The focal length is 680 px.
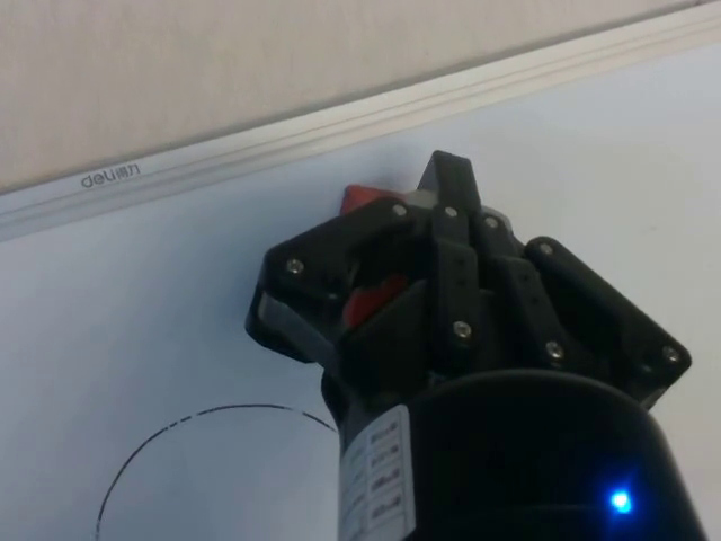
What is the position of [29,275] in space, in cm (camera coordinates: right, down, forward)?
(-13.1, -0.3, 27.2)

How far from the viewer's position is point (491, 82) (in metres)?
0.278

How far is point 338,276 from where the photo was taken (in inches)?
6.24

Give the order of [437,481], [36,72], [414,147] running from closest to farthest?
[437,481] → [36,72] → [414,147]

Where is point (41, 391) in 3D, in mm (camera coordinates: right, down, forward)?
(-137, 46, 295)

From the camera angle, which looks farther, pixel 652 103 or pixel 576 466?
pixel 652 103

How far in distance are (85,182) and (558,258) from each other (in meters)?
0.177

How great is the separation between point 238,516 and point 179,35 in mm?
231

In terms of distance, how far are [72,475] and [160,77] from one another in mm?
185

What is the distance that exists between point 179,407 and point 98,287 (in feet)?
0.224

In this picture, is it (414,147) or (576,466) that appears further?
(414,147)

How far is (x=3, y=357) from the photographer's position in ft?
0.933

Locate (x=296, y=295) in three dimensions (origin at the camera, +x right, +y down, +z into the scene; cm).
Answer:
(-1.5, 0.3, 15.4)

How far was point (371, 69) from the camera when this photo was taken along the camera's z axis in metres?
0.266

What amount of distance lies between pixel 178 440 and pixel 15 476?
72 mm

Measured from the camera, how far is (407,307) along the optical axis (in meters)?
0.150

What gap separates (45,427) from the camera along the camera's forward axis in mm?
303

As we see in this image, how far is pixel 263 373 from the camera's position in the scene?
316 millimetres

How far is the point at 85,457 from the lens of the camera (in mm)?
313

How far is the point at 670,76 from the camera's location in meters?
0.293

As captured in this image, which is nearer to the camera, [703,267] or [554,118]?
[554,118]

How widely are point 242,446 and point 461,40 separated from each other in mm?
208

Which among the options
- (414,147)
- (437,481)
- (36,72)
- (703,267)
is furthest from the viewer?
(703,267)
